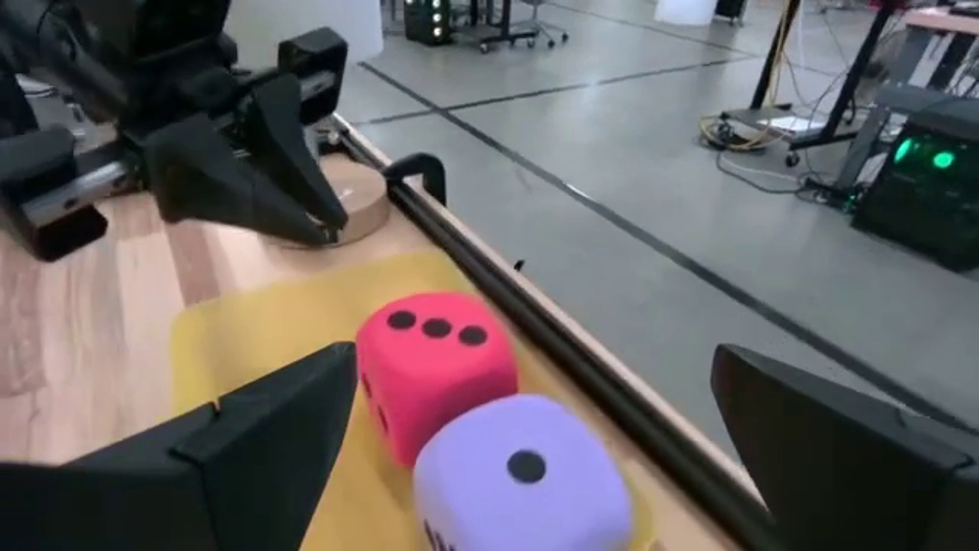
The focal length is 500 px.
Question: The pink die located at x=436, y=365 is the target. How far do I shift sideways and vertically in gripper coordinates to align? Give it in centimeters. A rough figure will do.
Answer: left: 4 cm and down: 8 cm

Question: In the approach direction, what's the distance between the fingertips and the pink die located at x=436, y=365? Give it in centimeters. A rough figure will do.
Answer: 14 cm

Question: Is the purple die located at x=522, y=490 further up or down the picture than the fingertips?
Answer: down

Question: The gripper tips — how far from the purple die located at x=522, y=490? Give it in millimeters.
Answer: 127 mm

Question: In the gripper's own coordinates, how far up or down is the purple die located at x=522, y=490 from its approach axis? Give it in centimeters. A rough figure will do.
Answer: down: 10 cm

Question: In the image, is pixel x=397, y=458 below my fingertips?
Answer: yes

